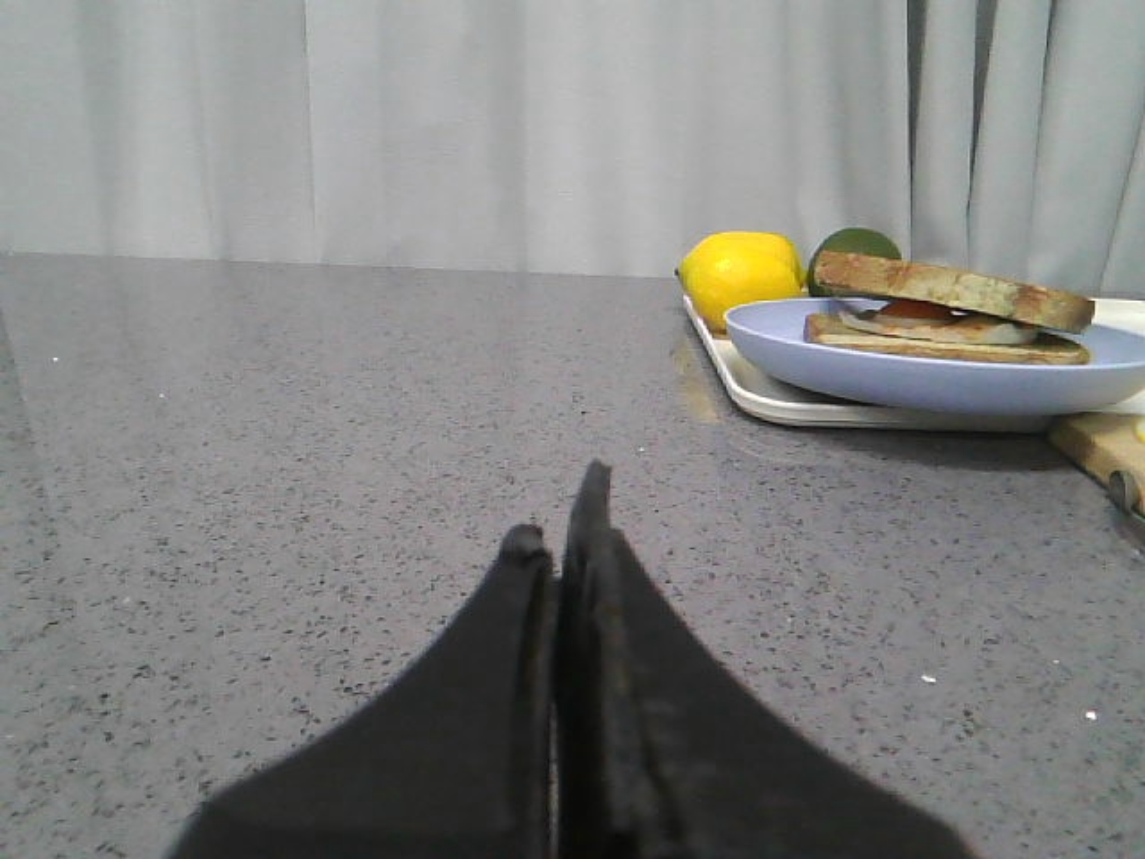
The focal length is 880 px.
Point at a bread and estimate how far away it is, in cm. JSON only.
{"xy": [841, 272], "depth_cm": 47.1}
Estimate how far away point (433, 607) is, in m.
0.288
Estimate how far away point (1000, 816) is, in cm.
21.4
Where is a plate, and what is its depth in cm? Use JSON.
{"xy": [995, 392], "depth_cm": 39.2}
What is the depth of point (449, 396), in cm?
47.7
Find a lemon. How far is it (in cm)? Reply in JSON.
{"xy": [734, 269], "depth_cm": 58.9}
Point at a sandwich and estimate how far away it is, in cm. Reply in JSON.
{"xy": [943, 312], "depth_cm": 47.1}
